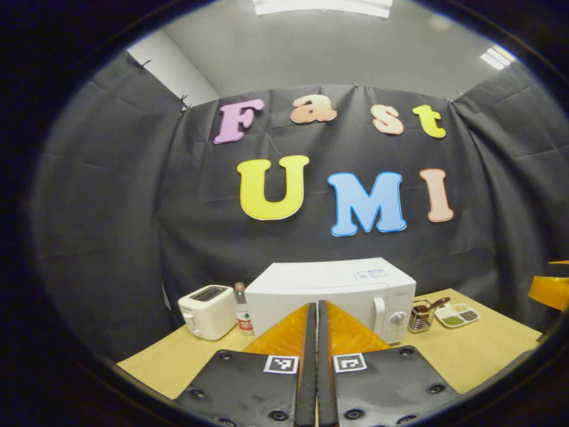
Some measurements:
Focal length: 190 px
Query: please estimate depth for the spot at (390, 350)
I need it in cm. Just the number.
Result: 5.6
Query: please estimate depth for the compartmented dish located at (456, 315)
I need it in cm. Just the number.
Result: 38.2
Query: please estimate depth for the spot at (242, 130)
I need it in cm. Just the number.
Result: 99.8
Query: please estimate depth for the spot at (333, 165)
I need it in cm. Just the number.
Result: 86.7
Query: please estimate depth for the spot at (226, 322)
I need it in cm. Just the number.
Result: 58.1
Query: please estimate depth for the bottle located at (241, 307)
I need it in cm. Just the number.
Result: 56.9
